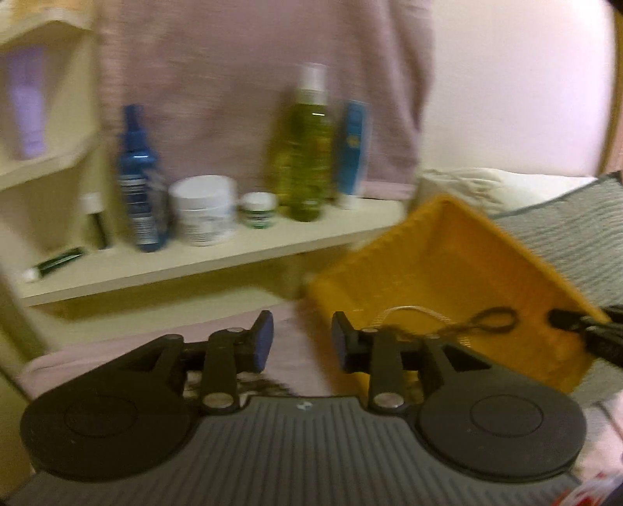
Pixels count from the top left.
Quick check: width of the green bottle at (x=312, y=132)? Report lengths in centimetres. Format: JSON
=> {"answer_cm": 4.3}
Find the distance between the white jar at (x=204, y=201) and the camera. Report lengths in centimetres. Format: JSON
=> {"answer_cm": 25.8}
